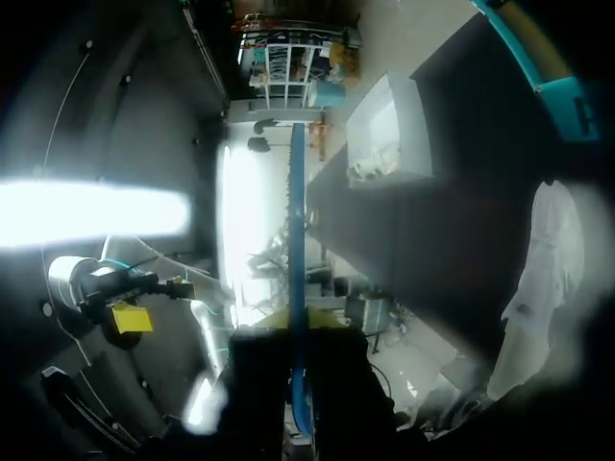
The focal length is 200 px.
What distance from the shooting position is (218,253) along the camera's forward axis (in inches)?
190.19

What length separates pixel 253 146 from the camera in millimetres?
4251

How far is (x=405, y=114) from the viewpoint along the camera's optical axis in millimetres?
380

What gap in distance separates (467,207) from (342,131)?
142.03 inches

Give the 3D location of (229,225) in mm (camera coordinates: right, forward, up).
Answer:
(-1750, 4759, 198)

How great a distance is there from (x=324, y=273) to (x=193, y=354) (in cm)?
371.9

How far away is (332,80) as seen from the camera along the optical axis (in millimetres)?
2368

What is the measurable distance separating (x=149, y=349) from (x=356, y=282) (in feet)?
10.980

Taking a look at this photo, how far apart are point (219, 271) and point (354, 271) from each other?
349.8 cm

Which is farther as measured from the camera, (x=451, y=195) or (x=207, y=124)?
(x=207, y=124)

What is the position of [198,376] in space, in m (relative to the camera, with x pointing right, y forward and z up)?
(-2.486, 3.564, -3.471)

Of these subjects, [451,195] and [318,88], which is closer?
[451,195]

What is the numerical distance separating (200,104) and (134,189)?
273.2cm

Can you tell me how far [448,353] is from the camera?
3.171 ft

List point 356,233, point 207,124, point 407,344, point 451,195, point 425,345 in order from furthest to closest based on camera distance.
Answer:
point 207,124
point 407,344
point 425,345
point 356,233
point 451,195

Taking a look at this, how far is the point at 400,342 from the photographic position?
1652 mm

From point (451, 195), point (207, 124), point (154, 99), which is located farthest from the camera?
point (207, 124)

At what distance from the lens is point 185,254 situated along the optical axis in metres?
4.071

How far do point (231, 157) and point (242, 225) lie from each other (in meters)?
1.705

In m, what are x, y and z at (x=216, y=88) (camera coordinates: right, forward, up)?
(-2.009, 3.642, 3.454)

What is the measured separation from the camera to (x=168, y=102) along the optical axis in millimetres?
2570

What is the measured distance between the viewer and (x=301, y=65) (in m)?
2.790
